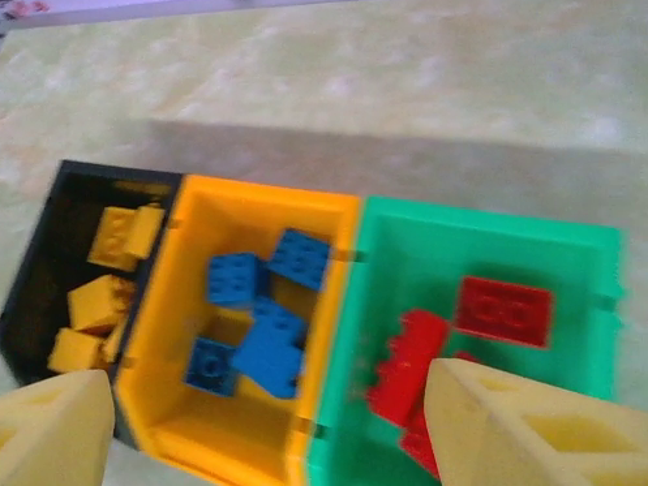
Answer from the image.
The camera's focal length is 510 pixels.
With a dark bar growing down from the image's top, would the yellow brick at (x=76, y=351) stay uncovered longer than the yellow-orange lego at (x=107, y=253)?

yes

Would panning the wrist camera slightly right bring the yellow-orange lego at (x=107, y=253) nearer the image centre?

no

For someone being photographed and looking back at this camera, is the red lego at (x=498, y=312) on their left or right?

left

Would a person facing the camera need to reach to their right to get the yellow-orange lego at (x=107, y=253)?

yes

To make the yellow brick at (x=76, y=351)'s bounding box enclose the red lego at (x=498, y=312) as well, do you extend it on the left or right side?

right

